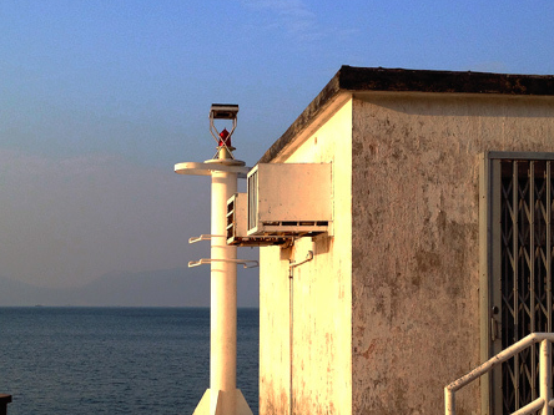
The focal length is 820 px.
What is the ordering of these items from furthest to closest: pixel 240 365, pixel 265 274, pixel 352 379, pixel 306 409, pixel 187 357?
1. pixel 187 357
2. pixel 240 365
3. pixel 265 274
4. pixel 306 409
5. pixel 352 379

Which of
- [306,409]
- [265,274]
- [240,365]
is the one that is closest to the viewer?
[306,409]

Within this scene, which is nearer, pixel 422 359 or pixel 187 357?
pixel 422 359

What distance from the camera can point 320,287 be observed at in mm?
8359

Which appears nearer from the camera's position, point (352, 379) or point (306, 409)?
point (352, 379)

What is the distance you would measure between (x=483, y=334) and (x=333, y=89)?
2.49 meters

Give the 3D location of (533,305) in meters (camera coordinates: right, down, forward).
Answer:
(2.22, 0.86, 7.15)

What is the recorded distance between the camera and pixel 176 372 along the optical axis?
52527 mm

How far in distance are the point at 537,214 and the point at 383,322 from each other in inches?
65.7

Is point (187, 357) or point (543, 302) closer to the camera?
point (543, 302)

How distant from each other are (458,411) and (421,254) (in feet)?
4.59

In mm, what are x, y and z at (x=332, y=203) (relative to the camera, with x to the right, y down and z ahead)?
(528, -32, 7863)

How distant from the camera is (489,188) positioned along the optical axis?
7.24 m

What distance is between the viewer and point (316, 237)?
8.40m

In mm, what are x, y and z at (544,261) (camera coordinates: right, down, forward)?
(2335, 472, 7219)

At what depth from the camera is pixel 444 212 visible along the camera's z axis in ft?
23.9

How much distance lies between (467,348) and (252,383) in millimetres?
37476

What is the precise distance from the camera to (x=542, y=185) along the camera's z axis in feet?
24.2

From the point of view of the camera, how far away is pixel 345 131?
742 cm

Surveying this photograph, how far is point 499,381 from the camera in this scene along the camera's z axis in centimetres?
703

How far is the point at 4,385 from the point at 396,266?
40.2m

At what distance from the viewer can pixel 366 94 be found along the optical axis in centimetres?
718

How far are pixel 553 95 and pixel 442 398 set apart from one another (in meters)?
2.84
